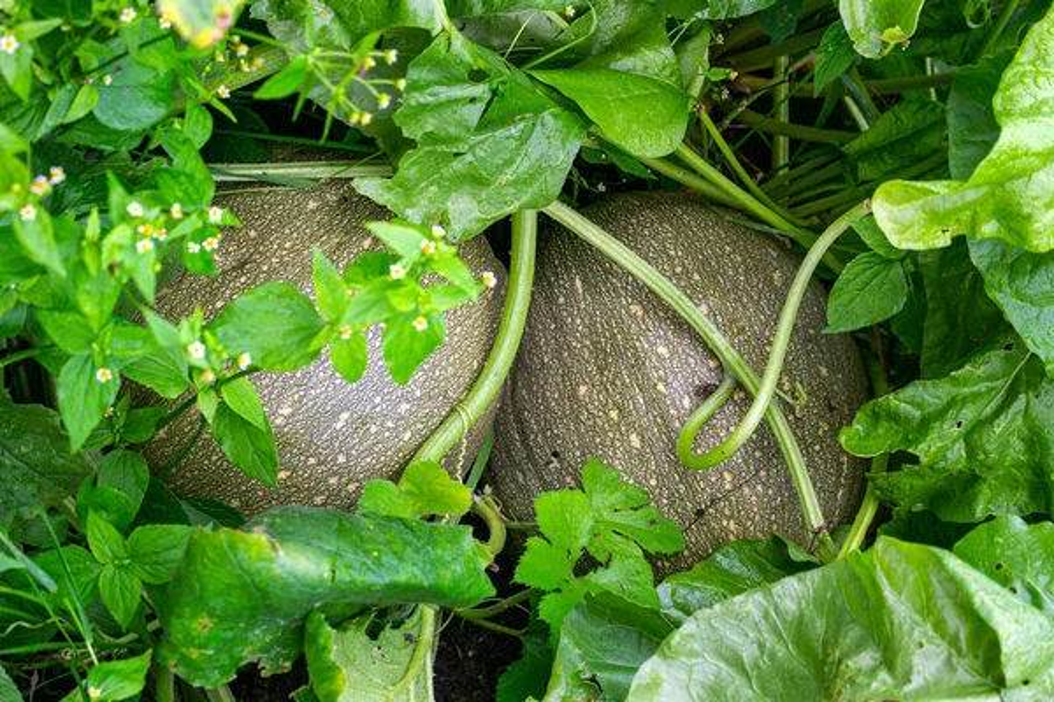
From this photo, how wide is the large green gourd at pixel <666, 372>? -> 0.28m
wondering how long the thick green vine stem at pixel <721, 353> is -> 0.34m
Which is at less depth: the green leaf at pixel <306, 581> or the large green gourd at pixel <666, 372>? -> The green leaf
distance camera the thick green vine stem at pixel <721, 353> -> 1.33m
